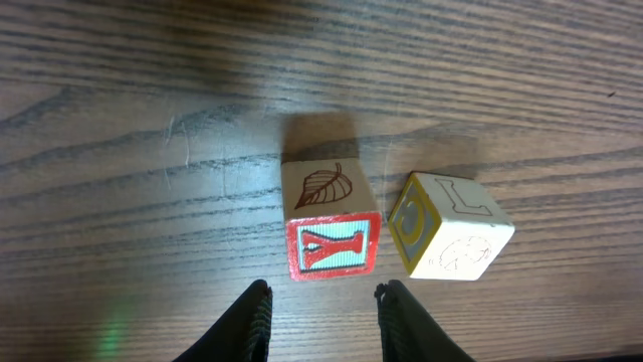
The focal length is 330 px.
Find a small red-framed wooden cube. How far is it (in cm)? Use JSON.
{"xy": [332, 212], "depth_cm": 9.8}
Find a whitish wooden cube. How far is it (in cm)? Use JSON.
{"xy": [449, 224], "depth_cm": 10.7}
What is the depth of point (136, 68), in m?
0.093
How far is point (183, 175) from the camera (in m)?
0.117
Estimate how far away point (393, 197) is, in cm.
13.6
